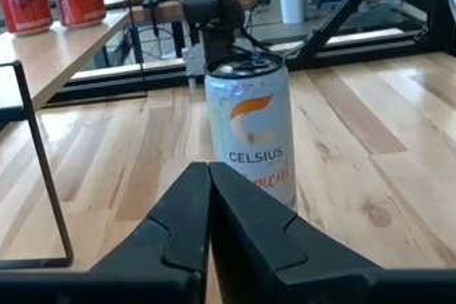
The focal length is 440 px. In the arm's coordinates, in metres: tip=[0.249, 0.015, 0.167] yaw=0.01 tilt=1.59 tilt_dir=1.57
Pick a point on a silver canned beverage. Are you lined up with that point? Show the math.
Silver canned beverage: pixel (246, 76)
Spot straight below the gripper: below the image
Offset right in the image ≈ 0.035 m
Offset up in the image ≈ 0.174 m
Image right, in the arm's axes = (cos(yaw), sin(yaw)) = (cos(0.01), sin(0.01)) = (1.000, 0.010)
Image up, in the arm's axes = (-sin(yaw), cos(yaw)) = (-0.010, 1.000)
Move = offset right × image right + offset up × image up = 0.035 × (1.000, 0.010) + 0.174 × (-0.010, 1.000) = (0.033, 0.174) m
Target = tip + move = (0.249, 0.015) + (0.033, 0.174) = (0.282, 0.189) m
Distance to move = √(0.033² + 0.174²) = 0.177 m
Lined up (within 0.02 m)? 0.177 ≥ 0.02, so no
